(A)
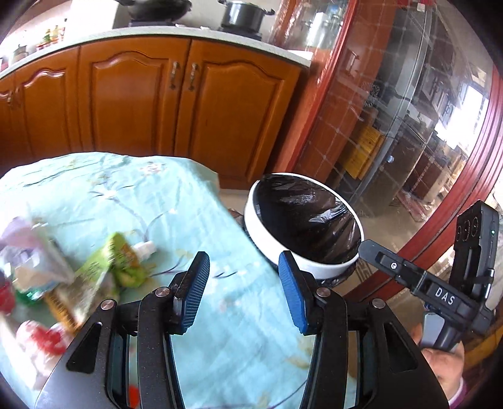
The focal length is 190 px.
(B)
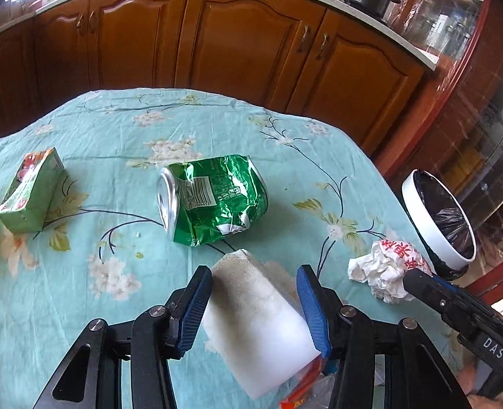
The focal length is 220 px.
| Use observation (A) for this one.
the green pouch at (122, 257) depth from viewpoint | 6.4 inches. |
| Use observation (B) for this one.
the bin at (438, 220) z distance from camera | 13.2 inches. |
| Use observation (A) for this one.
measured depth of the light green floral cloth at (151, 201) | 10.3 inches. |
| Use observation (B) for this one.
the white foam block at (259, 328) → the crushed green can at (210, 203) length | 3.8 inches. |
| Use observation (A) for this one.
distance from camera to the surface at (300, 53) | 24.4 inches. |
